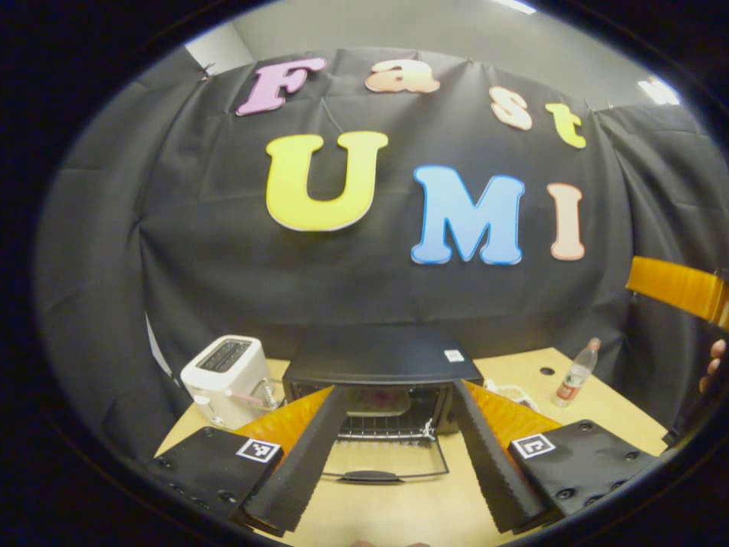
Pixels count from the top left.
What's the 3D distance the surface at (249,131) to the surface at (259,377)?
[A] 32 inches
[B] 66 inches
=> [A] 32 inches
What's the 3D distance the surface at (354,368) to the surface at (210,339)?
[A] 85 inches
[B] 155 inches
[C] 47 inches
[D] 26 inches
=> [D] 26 inches
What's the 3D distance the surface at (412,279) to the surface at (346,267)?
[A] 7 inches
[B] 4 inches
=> [A] 7 inches
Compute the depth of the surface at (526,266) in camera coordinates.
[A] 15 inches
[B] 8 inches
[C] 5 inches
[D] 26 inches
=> [D] 26 inches
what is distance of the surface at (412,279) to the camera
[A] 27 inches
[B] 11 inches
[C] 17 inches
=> [A] 27 inches
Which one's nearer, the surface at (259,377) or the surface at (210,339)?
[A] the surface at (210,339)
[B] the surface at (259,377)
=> [B] the surface at (259,377)
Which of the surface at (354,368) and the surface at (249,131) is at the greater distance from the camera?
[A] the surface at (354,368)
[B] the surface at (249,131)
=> [B] the surface at (249,131)
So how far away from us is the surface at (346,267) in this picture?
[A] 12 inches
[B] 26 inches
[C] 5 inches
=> [B] 26 inches
